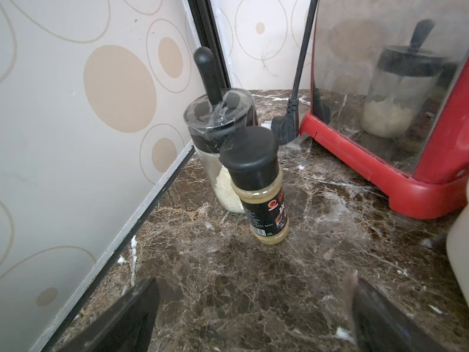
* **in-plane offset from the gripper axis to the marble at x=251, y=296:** 0.1 cm to the left, 7.6 cm down.
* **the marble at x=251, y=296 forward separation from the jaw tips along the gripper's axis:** 4.6 cm.
